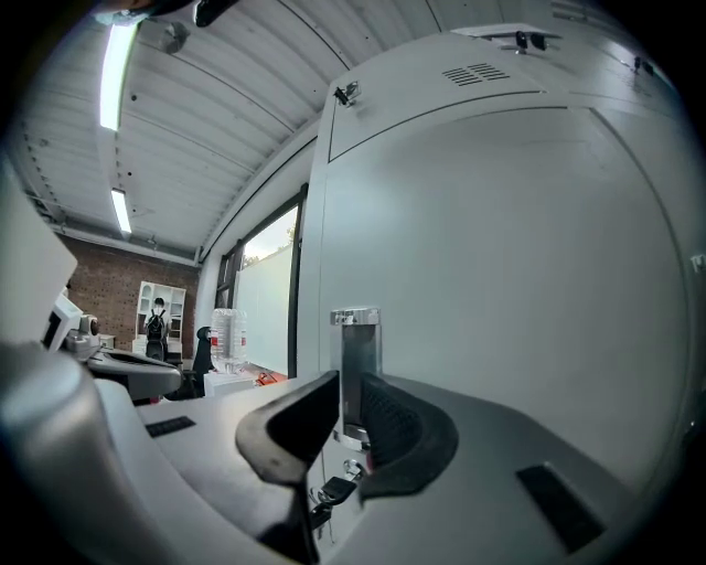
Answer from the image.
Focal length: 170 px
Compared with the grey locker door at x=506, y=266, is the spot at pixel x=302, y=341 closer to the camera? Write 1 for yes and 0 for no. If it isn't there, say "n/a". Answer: 0
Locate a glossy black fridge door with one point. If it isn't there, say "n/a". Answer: n/a
